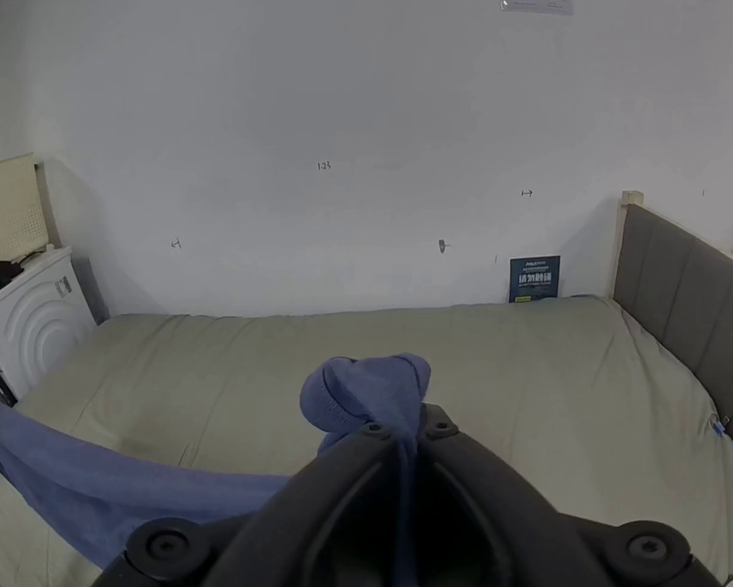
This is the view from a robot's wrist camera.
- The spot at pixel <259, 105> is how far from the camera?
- 93.3 cm
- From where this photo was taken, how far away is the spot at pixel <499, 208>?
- 97.4 cm
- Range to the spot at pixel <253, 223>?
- 111.9 cm
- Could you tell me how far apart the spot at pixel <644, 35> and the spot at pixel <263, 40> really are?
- 121.5 cm
